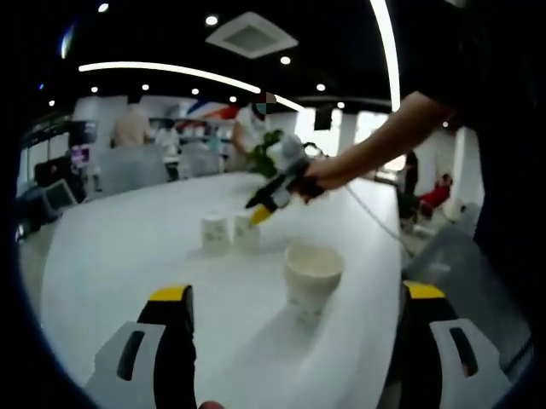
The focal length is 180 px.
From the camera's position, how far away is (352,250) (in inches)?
17.54

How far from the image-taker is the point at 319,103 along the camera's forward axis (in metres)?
4.957

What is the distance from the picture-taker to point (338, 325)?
22.5 cm

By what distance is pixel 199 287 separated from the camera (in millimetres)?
263

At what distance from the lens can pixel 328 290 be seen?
186 millimetres

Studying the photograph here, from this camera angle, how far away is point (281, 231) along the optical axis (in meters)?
0.512

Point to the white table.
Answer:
(128, 247)

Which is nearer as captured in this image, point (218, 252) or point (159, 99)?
point (218, 252)

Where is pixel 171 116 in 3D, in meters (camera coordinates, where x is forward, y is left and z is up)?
(3.615, 3.232, 2.507)

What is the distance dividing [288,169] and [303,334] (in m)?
0.300

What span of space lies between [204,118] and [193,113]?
388 millimetres

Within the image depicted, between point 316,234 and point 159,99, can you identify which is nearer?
point 316,234

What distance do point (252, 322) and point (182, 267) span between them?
185 mm

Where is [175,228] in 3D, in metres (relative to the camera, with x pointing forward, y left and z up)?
(0.436, 0.327, -0.054)

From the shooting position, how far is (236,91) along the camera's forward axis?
4.704 meters

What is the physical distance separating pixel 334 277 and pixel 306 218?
1.455ft

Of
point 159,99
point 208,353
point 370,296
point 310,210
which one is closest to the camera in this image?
point 208,353

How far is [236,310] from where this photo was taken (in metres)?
0.234
